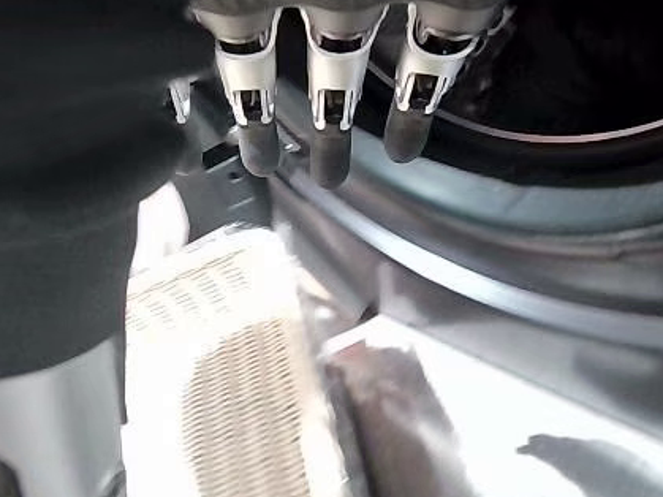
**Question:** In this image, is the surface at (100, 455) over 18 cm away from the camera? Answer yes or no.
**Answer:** no

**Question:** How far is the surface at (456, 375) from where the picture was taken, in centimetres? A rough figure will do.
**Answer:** about 58 cm

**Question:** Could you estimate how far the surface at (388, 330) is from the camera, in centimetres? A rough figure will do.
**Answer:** about 64 cm

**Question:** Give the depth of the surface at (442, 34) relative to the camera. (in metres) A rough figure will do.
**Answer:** about 0.13 m

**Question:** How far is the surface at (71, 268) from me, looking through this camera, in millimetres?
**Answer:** about 64 mm

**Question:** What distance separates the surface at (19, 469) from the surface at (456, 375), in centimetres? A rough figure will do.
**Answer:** about 55 cm

